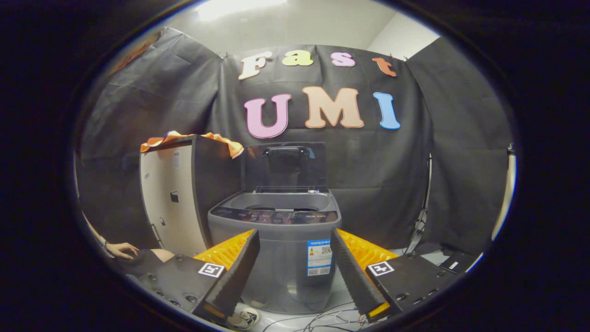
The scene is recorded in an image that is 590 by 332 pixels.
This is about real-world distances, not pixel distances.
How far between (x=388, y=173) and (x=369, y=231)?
42.1cm

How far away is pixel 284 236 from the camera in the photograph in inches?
12.61

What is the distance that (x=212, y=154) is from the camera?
1.347ft

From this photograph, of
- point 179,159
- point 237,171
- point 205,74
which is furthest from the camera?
point 205,74

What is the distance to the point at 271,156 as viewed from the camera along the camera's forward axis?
0.60 metres

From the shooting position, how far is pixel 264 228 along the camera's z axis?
1.065 feet

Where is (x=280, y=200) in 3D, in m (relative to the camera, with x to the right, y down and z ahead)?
(-0.069, 0.120, 0.547)

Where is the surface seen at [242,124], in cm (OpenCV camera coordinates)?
(-34.4, -33.4, 84.3)

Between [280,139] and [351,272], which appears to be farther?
[280,139]

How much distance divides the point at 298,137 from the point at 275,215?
0.54 m

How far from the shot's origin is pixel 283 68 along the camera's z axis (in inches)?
30.48

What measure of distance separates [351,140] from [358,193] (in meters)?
0.33

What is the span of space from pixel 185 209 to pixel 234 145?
319 mm

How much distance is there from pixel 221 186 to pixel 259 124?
1.683 ft

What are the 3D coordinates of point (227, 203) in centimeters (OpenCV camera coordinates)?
(-23.7, 12.0, 45.9)

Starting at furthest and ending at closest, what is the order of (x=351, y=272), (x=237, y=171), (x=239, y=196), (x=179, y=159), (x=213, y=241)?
(x=237, y=171), (x=239, y=196), (x=213, y=241), (x=179, y=159), (x=351, y=272)

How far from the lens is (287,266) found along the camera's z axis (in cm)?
32.6

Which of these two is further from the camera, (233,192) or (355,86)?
(355,86)

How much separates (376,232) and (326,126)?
79.9 centimetres

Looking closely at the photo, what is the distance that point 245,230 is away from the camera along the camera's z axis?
0.33m

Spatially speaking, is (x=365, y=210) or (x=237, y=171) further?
(x=365, y=210)

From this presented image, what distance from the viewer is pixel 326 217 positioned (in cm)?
35.4

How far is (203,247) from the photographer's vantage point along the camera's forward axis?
1.139ft
